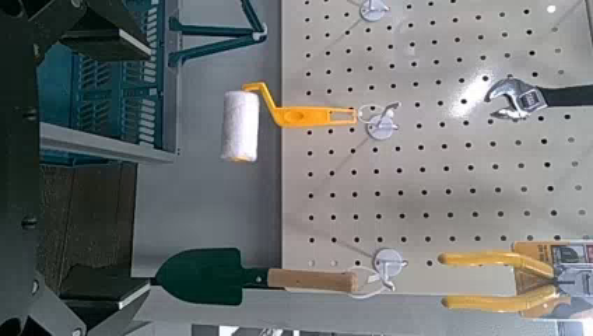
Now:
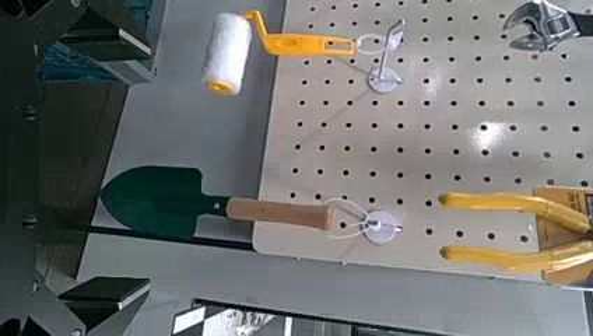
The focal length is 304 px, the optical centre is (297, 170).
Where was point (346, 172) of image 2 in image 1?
[355, 217]
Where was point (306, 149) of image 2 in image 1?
[319, 197]
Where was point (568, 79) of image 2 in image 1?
[541, 118]
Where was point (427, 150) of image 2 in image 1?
[423, 191]
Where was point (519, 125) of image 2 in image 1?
[500, 163]
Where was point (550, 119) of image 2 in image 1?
[526, 157]
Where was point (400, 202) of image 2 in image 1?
[404, 239]
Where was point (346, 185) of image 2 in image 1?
[357, 228]
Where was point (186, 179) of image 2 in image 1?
[228, 257]
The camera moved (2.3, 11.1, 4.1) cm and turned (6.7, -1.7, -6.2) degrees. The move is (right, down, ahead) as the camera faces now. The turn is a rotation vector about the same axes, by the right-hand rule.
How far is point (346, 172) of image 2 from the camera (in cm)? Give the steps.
Same point in image 1: (355, 217)
Lens distortion: small
With the camera's turn undone = (355, 217) rotated by (-6.7, 1.7, 6.2) degrees = (359, 261)
Disparity in y = 261 - 172 = 89 px
Pixels from centre = 261 - 170 = 91 px
Depth = (focal length * move down - pixels from centre * move ahead) / disparity = (304 * 11.1 - 91 * 4.1) / 89 = (3374.4 - 373.1) / 89 = 3001.3 / 89 = 33.7 cm
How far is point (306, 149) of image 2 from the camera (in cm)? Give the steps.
Same point in image 1: (319, 197)
Lens distortion: small
With the camera's turn undone = (319, 197) rotated by (-6.7, 1.7, 6.2) degrees = (323, 236)
Disparity in y = 236 - 149 = 87 px
Pixels from centre = 236 - 170 = 66 px
Depth = (focal length * move down - pixels from centre * move ahead) / disparity = (304 * 11.1 - 66 * 4.1) / 87 = (3374.4 - 270.6) / 87 = 3103.8 / 87 = 35.7 cm
